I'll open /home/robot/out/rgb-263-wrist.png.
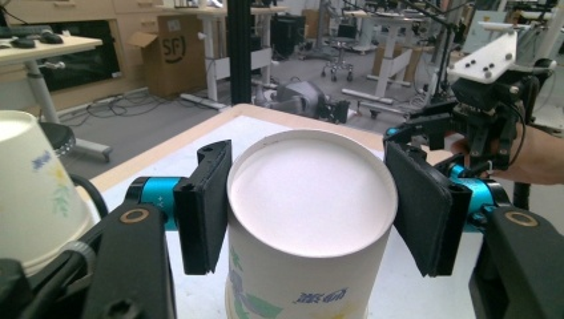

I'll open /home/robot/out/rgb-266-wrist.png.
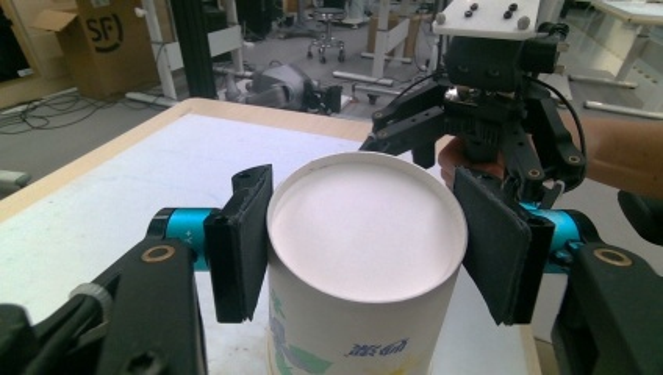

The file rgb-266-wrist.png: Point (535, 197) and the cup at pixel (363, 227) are 133 mm apart.
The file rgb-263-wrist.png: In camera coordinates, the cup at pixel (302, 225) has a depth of 74 mm.
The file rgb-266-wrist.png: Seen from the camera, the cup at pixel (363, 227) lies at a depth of 81 mm.
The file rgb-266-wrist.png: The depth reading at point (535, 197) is 172 mm.
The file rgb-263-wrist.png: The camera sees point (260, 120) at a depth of 697 mm.
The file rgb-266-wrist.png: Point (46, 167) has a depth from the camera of 1581 mm.
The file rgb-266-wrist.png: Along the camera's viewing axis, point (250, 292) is 79 mm out.
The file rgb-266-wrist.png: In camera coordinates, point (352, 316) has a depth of 67 mm.
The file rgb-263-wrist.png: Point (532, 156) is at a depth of 304 mm.
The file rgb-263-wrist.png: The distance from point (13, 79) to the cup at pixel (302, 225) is 1977 mm.
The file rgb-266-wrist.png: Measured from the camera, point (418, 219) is 83 mm away.
